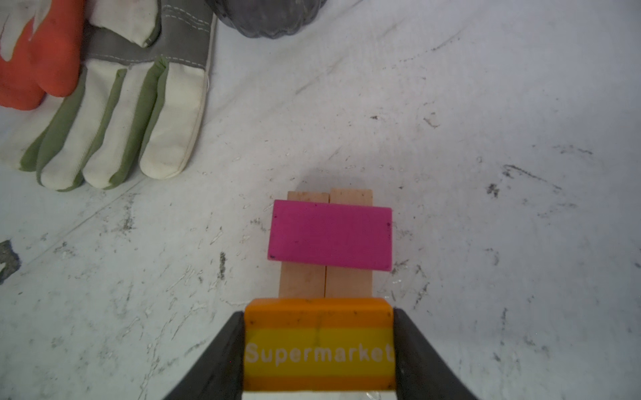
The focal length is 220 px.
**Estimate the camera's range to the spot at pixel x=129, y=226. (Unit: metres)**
0.150 m

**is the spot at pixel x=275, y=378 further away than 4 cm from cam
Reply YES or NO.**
YES

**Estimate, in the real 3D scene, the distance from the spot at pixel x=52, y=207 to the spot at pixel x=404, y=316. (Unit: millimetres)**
232 mm

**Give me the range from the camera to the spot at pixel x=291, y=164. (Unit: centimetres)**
15.2 cm

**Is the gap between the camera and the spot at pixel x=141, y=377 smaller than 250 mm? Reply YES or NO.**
YES

